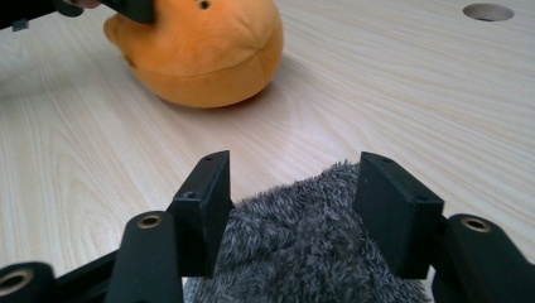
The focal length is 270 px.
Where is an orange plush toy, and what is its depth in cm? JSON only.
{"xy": [203, 54], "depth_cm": 19.9}
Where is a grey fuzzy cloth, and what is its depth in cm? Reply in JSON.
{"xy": [299, 254], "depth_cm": 11.5}
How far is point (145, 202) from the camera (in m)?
0.194
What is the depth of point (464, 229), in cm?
6.4
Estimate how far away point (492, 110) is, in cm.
21.3
